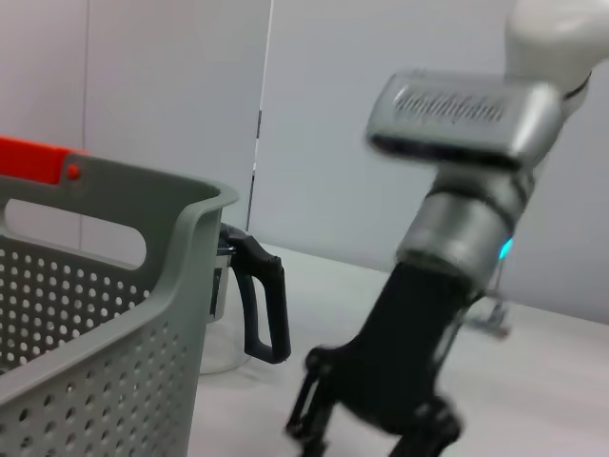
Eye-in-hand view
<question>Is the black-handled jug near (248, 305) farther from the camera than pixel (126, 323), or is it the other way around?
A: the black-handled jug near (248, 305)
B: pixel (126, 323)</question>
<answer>A: the black-handled jug near (248, 305)</answer>
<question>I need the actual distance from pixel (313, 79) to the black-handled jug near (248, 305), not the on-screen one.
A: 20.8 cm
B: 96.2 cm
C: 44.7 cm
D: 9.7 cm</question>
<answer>C: 44.7 cm</answer>
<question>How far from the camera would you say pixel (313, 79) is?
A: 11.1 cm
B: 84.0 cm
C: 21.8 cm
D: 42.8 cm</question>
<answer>B: 84.0 cm</answer>
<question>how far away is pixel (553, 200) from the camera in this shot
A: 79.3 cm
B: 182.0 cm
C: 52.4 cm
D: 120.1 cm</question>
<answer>A: 79.3 cm</answer>
